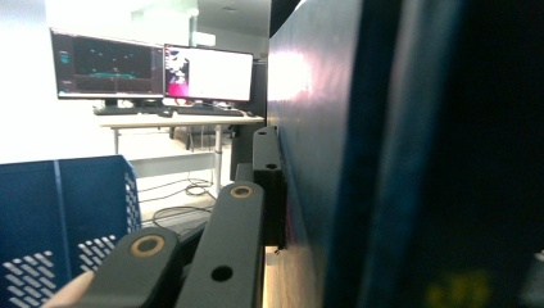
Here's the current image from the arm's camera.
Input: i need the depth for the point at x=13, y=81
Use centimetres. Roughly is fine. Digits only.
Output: 128
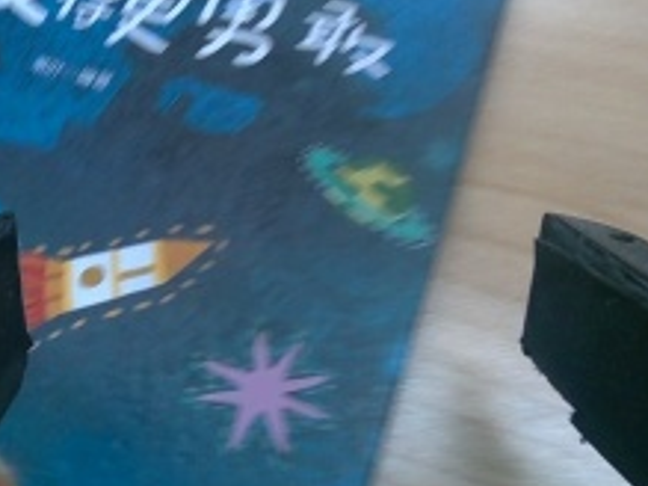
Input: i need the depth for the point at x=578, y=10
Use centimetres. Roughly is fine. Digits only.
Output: 18
